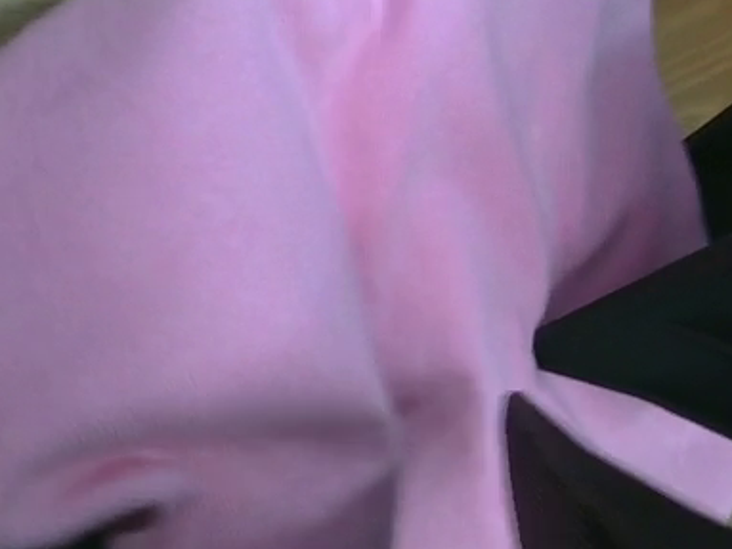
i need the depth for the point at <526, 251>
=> It's 0.177 meters away.
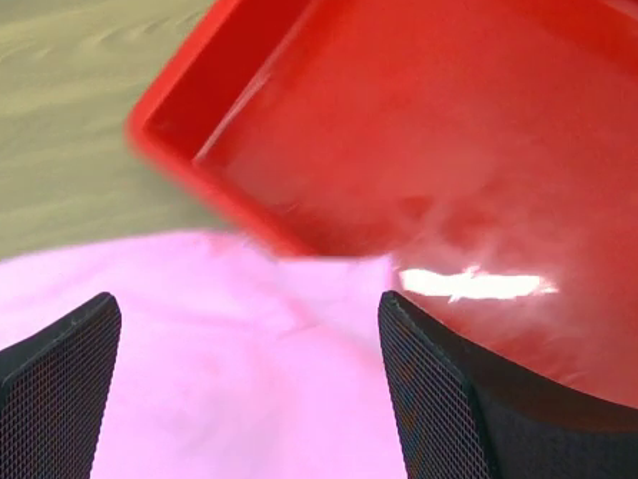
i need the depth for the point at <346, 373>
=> It's 0.368 meters away.
